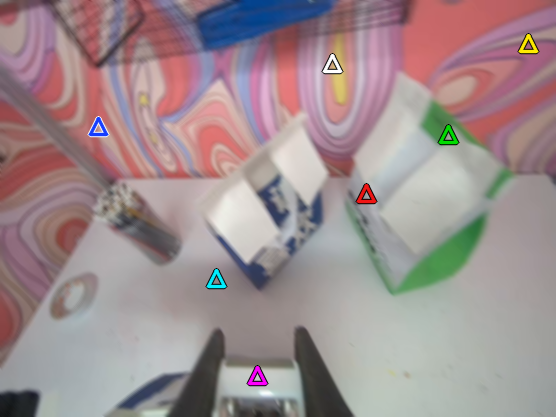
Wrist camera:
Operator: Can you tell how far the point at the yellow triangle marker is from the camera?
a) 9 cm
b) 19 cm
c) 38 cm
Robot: c
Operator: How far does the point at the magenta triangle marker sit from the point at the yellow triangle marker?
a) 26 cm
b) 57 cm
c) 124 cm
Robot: b
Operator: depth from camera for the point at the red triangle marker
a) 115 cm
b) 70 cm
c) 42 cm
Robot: c
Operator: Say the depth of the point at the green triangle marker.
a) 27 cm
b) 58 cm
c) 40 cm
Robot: a
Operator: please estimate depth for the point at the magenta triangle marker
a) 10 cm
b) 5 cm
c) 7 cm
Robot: c
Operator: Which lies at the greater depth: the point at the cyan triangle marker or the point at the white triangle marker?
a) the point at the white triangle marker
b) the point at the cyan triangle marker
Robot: b
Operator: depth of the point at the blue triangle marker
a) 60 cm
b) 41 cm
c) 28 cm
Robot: a
